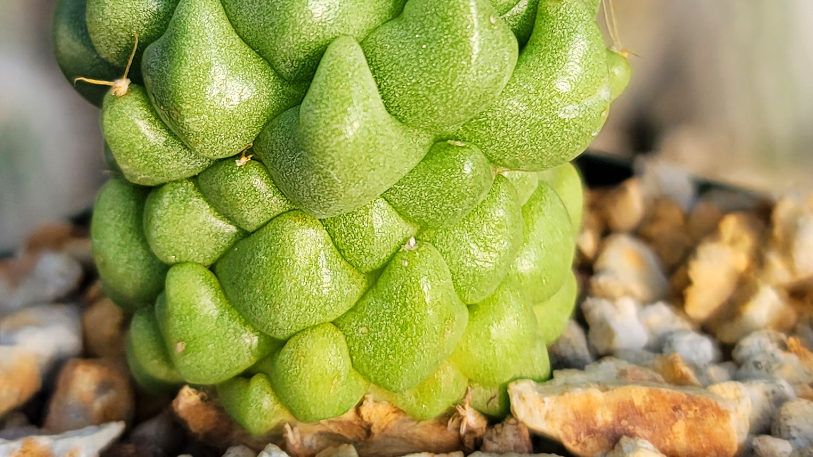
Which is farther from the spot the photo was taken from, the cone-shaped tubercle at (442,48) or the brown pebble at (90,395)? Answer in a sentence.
That would be the brown pebble.
